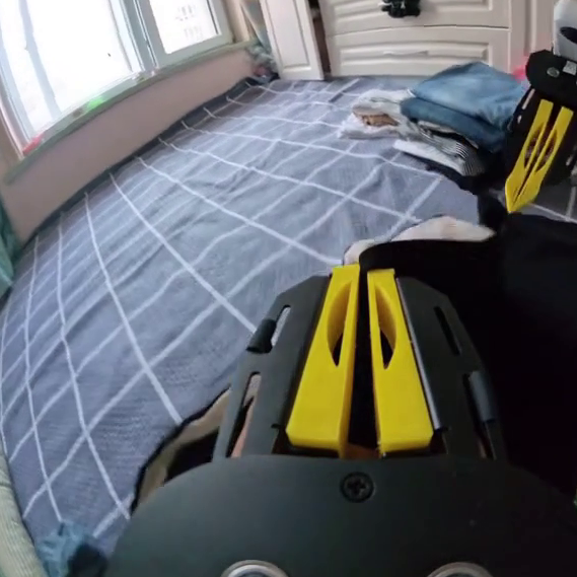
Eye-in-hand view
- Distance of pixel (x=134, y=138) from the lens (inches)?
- The camera is 61.3 inches from pixel (x=134, y=138).
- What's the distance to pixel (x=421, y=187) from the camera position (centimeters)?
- Pixel (x=421, y=187) sits about 63.4 centimeters away.
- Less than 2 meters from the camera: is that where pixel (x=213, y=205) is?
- Yes
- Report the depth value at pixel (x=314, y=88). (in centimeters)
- About 146.9 centimeters.
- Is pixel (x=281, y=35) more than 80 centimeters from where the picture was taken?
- Yes
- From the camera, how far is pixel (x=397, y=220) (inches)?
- Somewhere near 23.0 inches.
